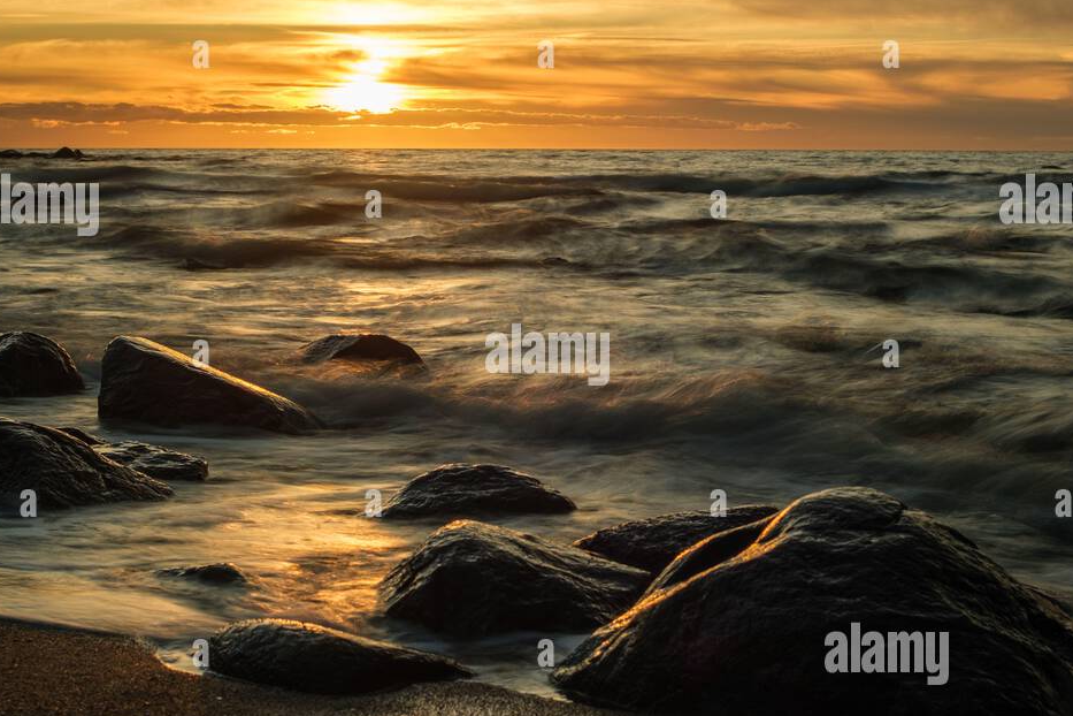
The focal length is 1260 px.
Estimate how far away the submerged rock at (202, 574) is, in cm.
548.4
